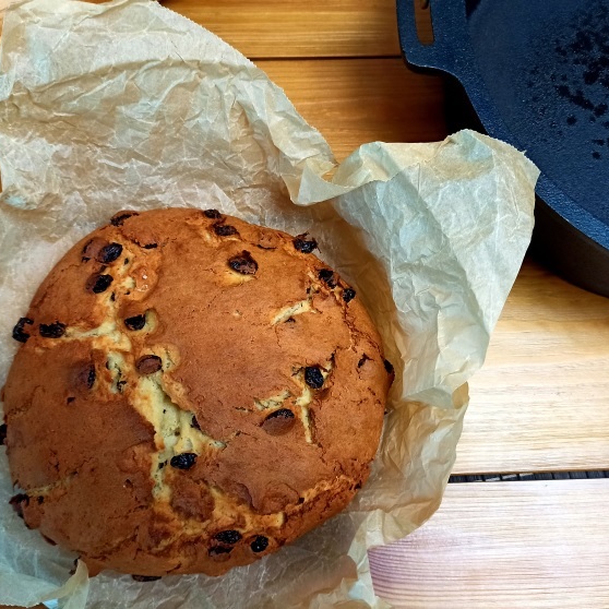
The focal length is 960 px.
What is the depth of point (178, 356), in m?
0.49
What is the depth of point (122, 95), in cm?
52.7
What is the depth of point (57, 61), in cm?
51.4
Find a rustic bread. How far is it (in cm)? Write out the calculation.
Position in the image: (190, 395)
Edges: (13, 477), (367, 313)
Size in pixels = sqrt((367 - 13)**2 + (477 - 313)**2) = 390 px
Actual size ~ 20.0 cm
Depth = focal length * actual size / size in pixels = 960 * 20.0 / 390 = 49.2 cm
